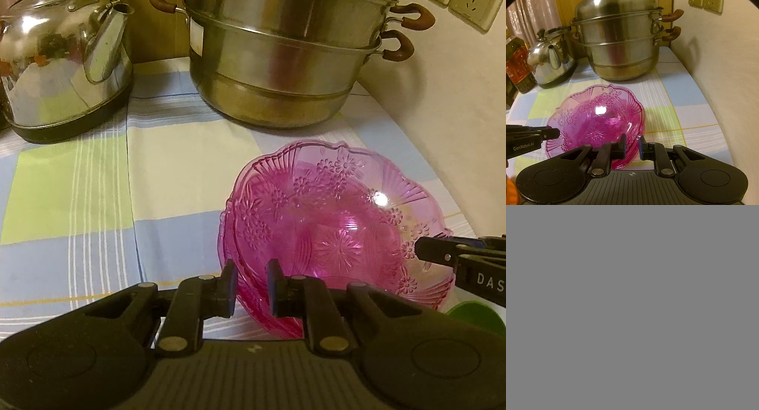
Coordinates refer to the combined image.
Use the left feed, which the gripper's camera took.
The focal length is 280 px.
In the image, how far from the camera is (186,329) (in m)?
0.067

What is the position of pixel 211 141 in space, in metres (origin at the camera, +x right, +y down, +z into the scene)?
(-0.054, -0.084, 0.353)

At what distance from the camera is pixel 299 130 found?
0.393m

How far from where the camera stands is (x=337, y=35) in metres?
0.257

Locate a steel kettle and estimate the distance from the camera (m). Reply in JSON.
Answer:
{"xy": [66, 65], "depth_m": 0.246}

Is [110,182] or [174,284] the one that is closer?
[174,284]

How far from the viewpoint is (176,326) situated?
6.8cm

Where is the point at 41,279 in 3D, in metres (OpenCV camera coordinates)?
(-0.216, 0.077, 0.213)

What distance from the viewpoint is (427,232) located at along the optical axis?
0.200m

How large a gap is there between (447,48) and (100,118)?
0.555 metres

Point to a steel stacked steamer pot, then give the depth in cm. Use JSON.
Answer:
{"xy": [283, 46], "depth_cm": 26.5}

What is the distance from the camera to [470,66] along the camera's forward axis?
287mm

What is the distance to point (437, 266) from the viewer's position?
7.09 inches

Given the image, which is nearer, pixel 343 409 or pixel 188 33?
pixel 343 409

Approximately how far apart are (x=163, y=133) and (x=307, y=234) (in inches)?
9.35

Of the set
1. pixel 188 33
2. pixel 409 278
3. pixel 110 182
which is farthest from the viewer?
pixel 188 33

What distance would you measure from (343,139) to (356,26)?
0.594 ft

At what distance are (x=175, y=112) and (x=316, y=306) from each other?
36.5 centimetres

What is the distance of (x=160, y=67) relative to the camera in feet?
1.442
